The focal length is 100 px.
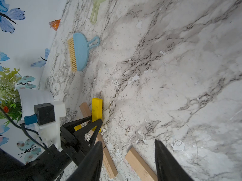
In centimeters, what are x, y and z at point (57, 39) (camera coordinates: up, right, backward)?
(20.7, -27.5, -45.3)

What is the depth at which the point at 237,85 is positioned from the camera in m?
0.14

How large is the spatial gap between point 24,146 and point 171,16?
39.25 inches

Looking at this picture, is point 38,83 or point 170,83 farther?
point 38,83

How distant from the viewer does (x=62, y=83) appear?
0.45m

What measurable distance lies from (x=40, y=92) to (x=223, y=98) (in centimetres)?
61.6

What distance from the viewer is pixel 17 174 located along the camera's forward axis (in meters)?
0.16

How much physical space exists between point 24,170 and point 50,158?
0.03 m

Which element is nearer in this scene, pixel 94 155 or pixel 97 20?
pixel 94 155

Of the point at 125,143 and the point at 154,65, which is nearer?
the point at 154,65

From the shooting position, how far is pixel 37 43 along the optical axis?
0.49 meters

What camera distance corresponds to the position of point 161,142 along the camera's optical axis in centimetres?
9.0

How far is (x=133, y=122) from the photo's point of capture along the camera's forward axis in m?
0.25

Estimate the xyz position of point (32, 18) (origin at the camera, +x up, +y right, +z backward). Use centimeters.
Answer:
(25.8, -34.0, -40.8)

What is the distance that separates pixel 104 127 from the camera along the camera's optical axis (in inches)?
12.24

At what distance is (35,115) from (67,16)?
1.210 ft

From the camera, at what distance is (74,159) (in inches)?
7.97
